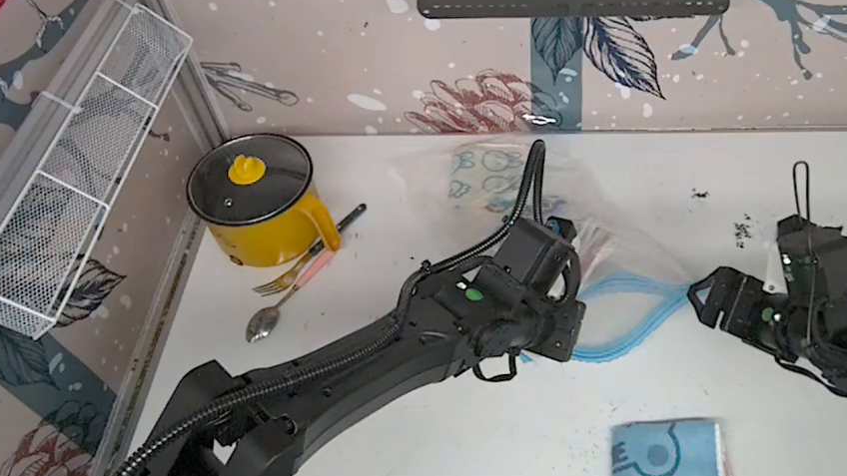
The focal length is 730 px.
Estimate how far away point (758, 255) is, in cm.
109.4
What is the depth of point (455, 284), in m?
0.636
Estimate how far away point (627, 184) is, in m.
1.165
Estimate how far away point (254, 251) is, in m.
1.050
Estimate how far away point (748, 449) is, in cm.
88.7
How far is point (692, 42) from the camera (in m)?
1.149
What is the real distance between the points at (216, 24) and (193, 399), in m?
0.789
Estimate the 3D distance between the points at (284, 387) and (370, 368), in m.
0.063
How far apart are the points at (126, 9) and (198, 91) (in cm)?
26.8
